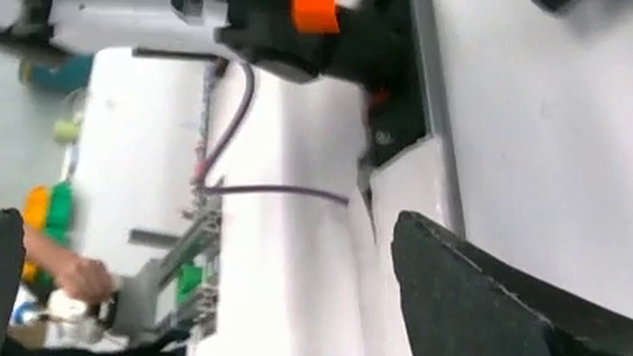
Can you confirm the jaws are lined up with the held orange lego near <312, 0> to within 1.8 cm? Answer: No.
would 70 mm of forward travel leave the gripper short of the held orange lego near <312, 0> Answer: Yes.
